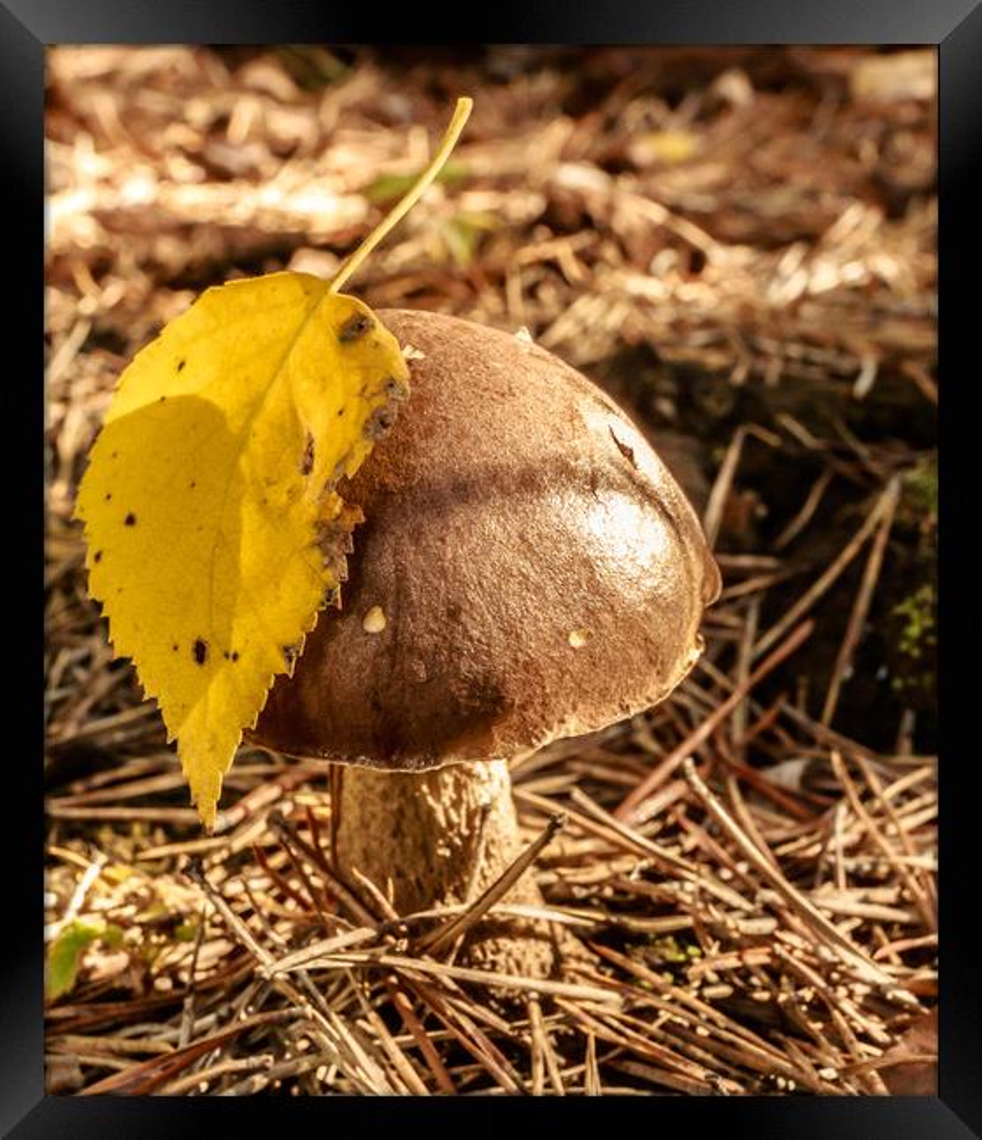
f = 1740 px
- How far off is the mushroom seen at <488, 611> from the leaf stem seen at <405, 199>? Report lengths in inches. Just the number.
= 1.9
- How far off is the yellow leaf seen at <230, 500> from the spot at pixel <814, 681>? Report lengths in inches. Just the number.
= 6.1
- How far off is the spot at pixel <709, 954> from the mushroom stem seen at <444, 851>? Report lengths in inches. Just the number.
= 1.7
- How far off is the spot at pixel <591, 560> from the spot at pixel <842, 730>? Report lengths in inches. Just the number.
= 4.7
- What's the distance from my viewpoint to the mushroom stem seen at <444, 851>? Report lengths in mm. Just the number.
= 248
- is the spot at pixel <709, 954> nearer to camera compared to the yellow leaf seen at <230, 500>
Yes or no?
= No.
